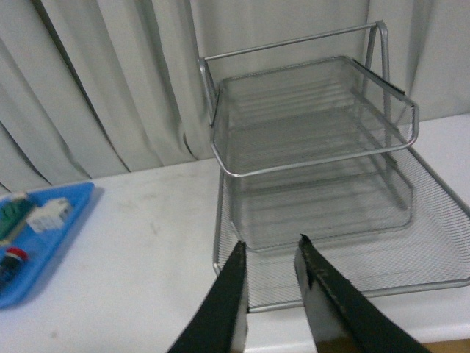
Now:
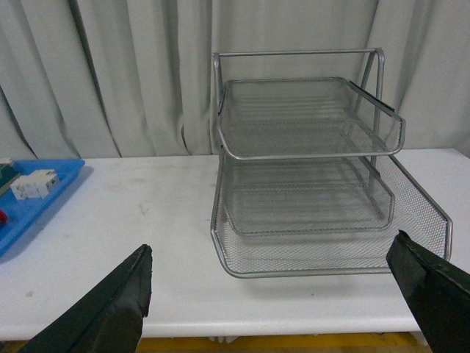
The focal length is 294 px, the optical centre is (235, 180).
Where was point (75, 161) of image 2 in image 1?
[84, 185]
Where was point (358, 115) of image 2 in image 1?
[366, 96]
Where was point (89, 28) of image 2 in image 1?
[72, 51]
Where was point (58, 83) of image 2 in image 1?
[54, 111]
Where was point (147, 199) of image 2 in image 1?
[158, 217]
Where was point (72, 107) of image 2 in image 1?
[72, 132]
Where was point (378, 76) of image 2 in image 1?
[383, 52]
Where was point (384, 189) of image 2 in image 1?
[403, 180]
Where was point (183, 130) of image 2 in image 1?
[185, 137]
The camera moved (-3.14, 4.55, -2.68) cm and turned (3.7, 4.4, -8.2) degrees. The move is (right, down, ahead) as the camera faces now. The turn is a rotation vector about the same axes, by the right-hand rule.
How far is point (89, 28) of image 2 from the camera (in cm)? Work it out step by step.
In image 1: (72, 51)
Lens distortion: small
Without the rotation = (72, 51) rotated by (-3.7, -4.4, 8.2) degrees = (66, 44)
Shift in x = 66 - 89 = -23 px
Pixels from centre = 66 - 235 = -169 px
Depth = (focal length · move right - pixels from centre · move ahead) / shift = (294 · (-3.14) - (-169) · (-2.68)) / (-23) = (-923.16 - 452.92) / (-23) = -1376.08 / (-23) = 59.8 cm
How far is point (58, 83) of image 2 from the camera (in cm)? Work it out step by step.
In image 1: (54, 111)
Lens distortion: small
Without the rotation = (54, 111) rotated by (-3.7, -4.4, 8.2) degrees = (36, 100)
Shift in x = 36 - 58 = -22 px
Pixels from centre = 36 - 235 = -199 px
Depth = (focal length · move right - pixels from centre · move ahead) / shift = (294 · (-3.14) - (-199) · (-2.68)) / (-22) = (-923.16 - 533.32) / (-22) = -1456.48 / (-22) = 66.2 cm
